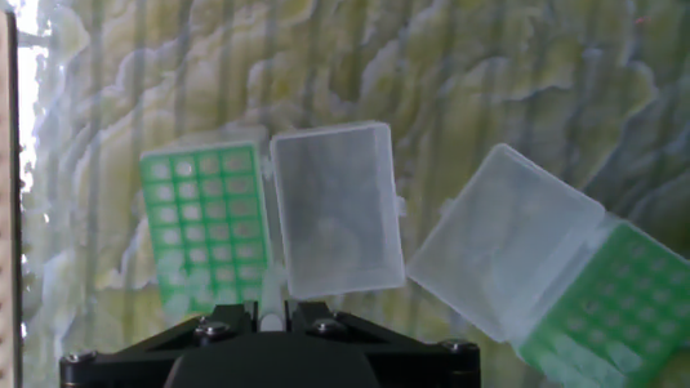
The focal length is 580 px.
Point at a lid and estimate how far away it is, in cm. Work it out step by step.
Pixel: (519, 222)
Opposite edges: (459, 311), (554, 176)
Size in the image = sqrt((554 - 459)^2 + (311 - 176)^2) = 165 px
True size: about 15.2 cm
Distance from the camera = focal length * true size / size in the image = 580 * 15.2 / 165 = 53.4 cm
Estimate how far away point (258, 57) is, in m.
0.535
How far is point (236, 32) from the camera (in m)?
0.532
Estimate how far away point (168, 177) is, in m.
0.420
